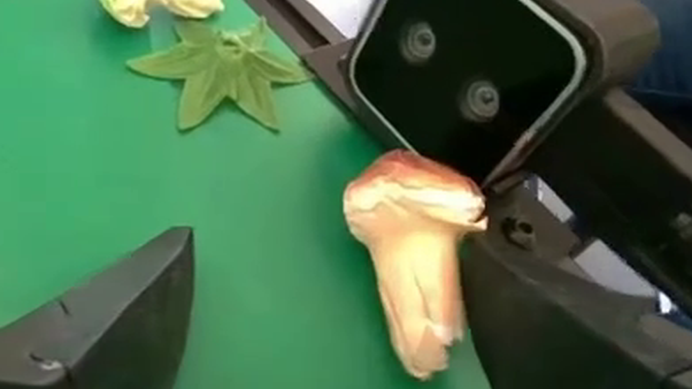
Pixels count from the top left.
> Q: in the tool frame, how should the end effector translate to align with the small green leaf located at (169, 64)?
Lining up the fingers on the small green leaf located at (169, 64) means moving them 0.038 m to the left and 0.028 m up.
> Give me the range from the camera to the small green leaf located at (169, 64).
The distance from the camera to the small green leaf located at (169, 64) is 0.144 m.
